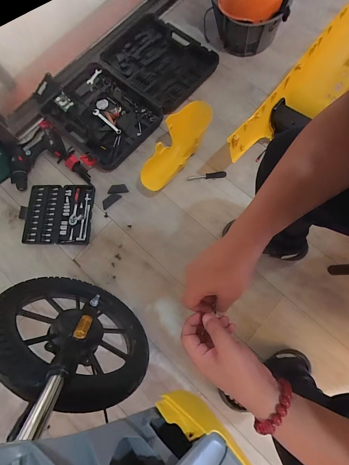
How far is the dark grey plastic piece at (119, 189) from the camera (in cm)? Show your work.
Edge pixels: (107, 192), (128, 190)
Actual size parallel to the image plane ≈ 8.0 cm
Size in the image = √((128 − 107)² + (192 − 190)²) = 21 px
Focal length ≈ 230 px
Depth = focal length × actual size / size in the image = 230 × 8.0 / 21 = 87.6 cm
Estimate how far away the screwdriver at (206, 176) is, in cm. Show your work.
Edge pixels: (187, 178), (226, 174)
Actual size parallel to the image plane ≈ 15.2 cm
Size in the image = √((226 − 187)² + (178 − 174)²) = 39 px
Depth = focal length × actual size / size in the image = 230 × 15.2 / 39 = 89.6 cm
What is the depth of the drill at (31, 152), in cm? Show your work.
Edge pixels: (43, 120), (20, 191)
Actual size parallel to the image plane ≈ 29.2 cm
Size in the image = √((43 − 20)² + (191 − 120)²) = 75 px
Depth = focal length × actual size / size in the image = 230 × 29.2 / 75 = 89.5 cm
